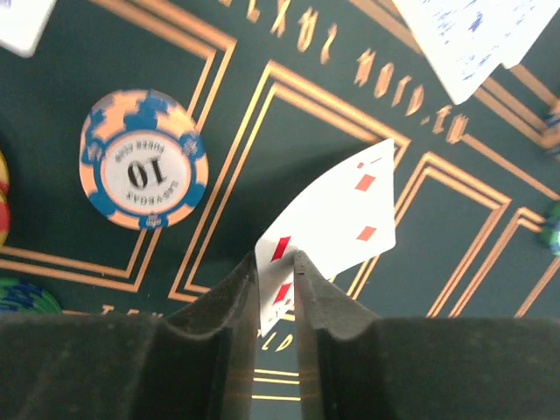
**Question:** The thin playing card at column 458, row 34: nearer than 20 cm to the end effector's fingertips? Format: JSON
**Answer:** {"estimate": true}

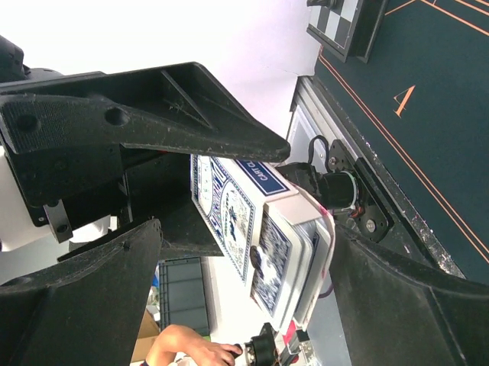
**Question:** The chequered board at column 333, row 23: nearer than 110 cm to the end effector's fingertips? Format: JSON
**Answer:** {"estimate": true}

